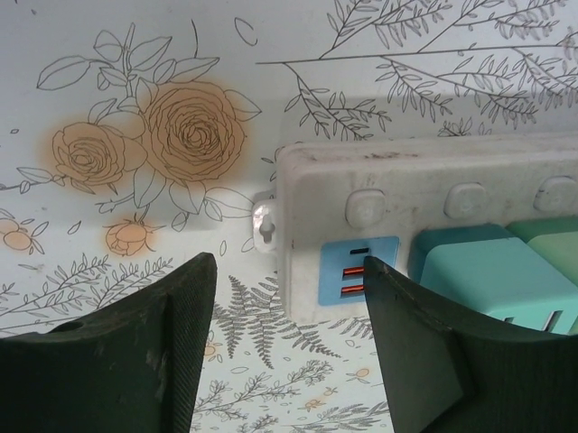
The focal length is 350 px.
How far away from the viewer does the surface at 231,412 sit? The image puts the surface at 231,412 at a depth of 23.5 centimetres.
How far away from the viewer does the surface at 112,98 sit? The surface at 112,98 lies at roughly 13.0 centimetres from the camera.
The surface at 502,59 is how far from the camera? The surface at 502,59 lies at roughly 14.7 centimetres from the camera.
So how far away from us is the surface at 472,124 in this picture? The z-distance from the camera to the surface at 472,124 is 16.0 centimetres.
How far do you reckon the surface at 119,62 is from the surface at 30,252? Going straight from the surface at 119,62 to the surface at 30,252 covers 9.4 centimetres.
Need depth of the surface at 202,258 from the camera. The surface at 202,258 appears at a camera distance of 13.7 centimetres.
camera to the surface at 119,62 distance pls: Measured from the camera, the surface at 119,62 is 12.5 centimetres away.
